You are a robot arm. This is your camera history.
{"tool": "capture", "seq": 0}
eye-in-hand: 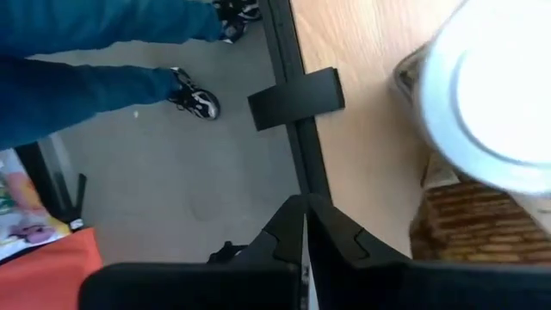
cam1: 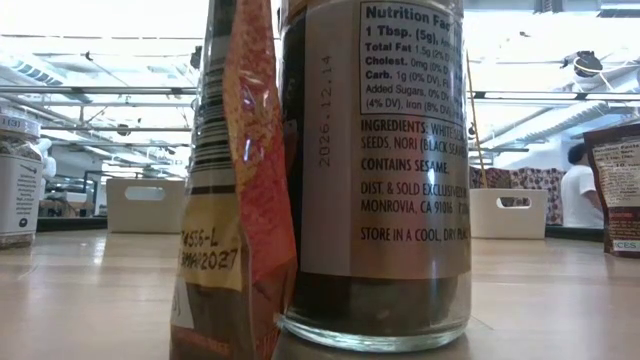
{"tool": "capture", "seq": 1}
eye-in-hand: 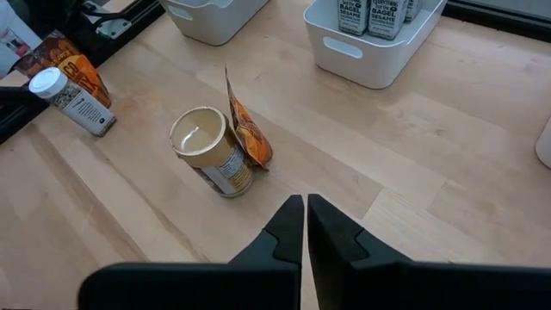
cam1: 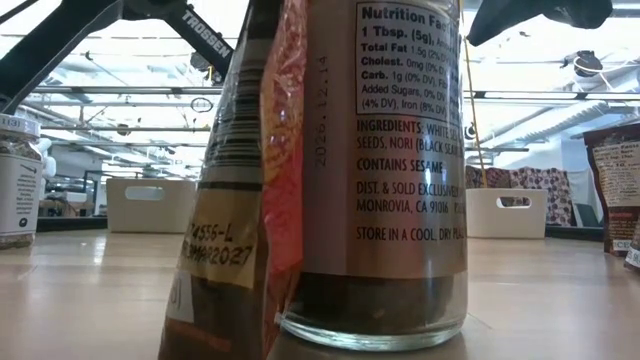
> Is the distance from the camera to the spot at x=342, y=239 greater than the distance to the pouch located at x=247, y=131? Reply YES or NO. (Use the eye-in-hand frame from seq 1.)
NO
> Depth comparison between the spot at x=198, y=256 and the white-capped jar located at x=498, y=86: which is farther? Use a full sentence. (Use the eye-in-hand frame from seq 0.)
Of the spot at x=198, y=256 and the white-capped jar located at x=498, y=86, the camera is farther from the spot at x=198, y=256.
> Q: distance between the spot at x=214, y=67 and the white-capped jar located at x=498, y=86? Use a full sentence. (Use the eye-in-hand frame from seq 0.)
distance from the spot at x=214, y=67 to the white-capped jar located at x=498, y=86 is roughly 107 centimeters
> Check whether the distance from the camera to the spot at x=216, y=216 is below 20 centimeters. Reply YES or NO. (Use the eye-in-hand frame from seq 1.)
NO
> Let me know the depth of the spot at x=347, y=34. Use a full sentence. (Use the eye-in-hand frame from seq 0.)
The z-distance from the camera to the spot at x=347, y=34 is 16 centimeters.
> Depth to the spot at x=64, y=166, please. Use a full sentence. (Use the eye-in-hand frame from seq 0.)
The z-distance from the camera to the spot at x=64, y=166 is 145 centimeters.
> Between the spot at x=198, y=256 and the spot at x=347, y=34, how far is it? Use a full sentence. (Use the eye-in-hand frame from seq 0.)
distance from the spot at x=347, y=34 to the spot at x=198, y=256 is roughly 129 centimeters
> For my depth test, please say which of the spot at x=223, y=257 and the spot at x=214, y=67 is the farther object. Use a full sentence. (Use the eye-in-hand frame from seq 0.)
Ranking the spot at x=223, y=257 and the spot at x=214, y=67 by depth, the farther comes out as the spot at x=214, y=67.
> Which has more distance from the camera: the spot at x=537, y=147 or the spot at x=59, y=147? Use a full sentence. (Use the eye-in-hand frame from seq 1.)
Ranking the spot at x=59, y=147 and the spot at x=537, y=147 by depth, the farther comes out as the spot at x=59, y=147.
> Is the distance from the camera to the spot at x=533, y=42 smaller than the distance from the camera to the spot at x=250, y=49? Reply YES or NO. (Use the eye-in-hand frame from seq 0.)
YES
